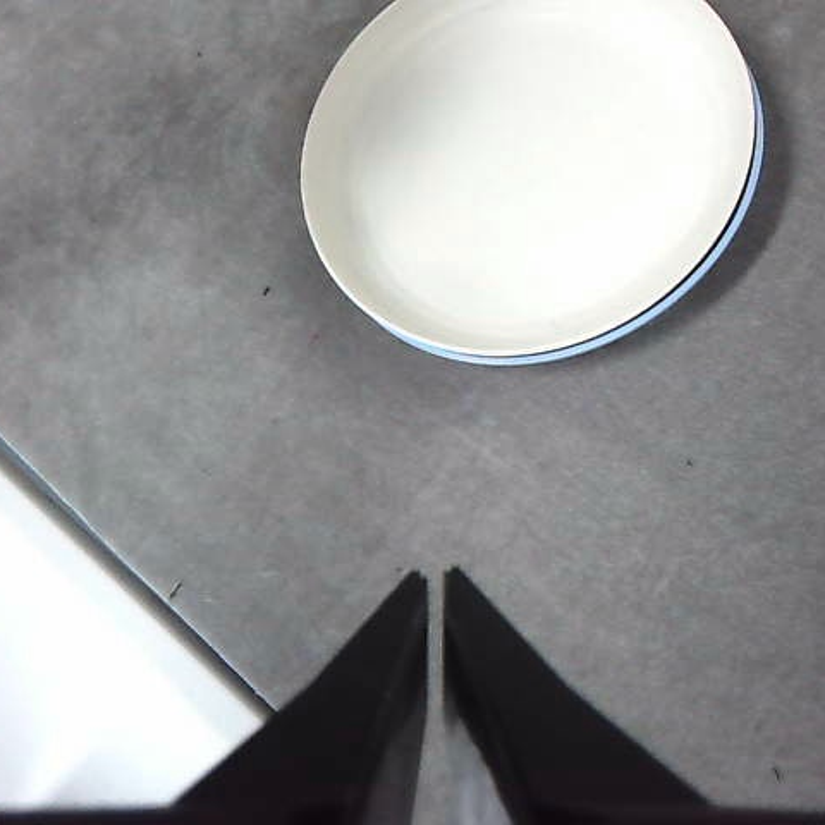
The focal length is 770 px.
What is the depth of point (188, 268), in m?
0.424
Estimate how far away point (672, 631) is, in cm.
29.5
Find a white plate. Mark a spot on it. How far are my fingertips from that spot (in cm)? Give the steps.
Where the fingertips would meet: at (437, 596), depth ~ 12.3 cm
White plate: at (526, 167), depth ~ 36.9 cm
Forward = object depth - fingertip depth = 36.9 - 12.3 = 24.6 cm
Right of the fingertips ~ 4.4 cm
Down from the fingertips ~ -14.5 cm
Total distance = sqrt(forward**2 + right**2 + down**2) = sqrt(24.6**2 + 4.4**2 + (-14.5)**2) = 28.9 cm
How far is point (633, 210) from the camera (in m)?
0.344
